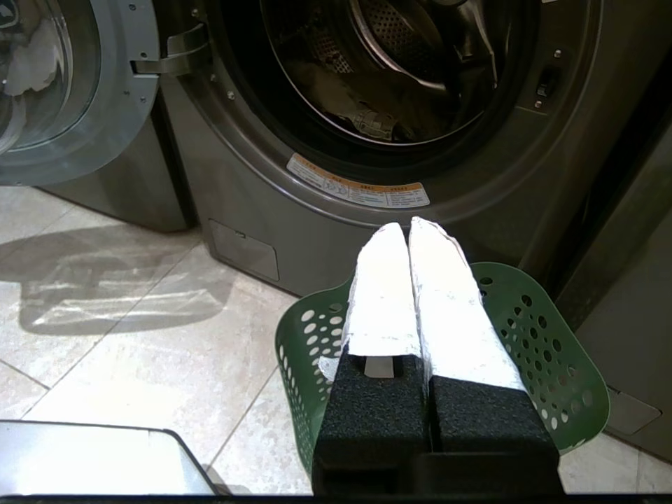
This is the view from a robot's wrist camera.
Q1. Which is closer: the basket at (x=540, y=351), the point at (x=264, y=433)?
A1. basket at (x=540, y=351)

Q2. The point at (x=173, y=113) and the basket at (x=540, y=351): distance? Measure in centimetres. Just the number.
A2. 69.4

Q3. From this vantage point, how far off is the point at (x=278, y=230)? Measure in centimetres. Just the number.
A3. 85.5

Q4. the depth at the point at (x=122, y=178)? Measure in centimetres. Just the number.
A4. 101.0

Q5. how much deeper in the frame is the point at (x=22, y=341) than the point at (x=66, y=164)
Measure in centimetres. Just the number.
A5. 18.6

Q6. Roughly how far is the point at (x=66, y=164) from the point at (x=278, y=230) in the actual scene? Measure in centimetres. Just the number.
A6. 35.0

Q7. Depth estimate for the point at (x=173, y=113), please. Measure in centimetres. Just the number.
A7. 76.3

Q8. Distance, the point at (x=18, y=164) to the point at (x=22, y=341)? Measure in centimetres. Just the number.
A8. 38.3

